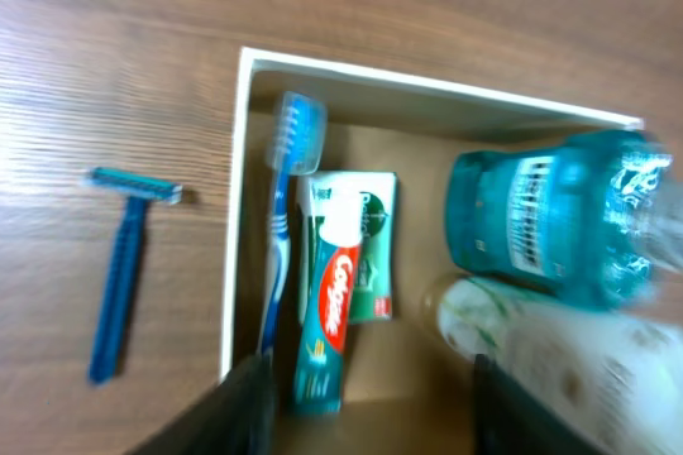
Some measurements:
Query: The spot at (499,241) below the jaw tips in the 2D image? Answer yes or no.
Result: No.
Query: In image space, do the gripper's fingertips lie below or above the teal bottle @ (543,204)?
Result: Below.
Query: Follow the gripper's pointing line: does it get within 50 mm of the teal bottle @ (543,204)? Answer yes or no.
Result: No.
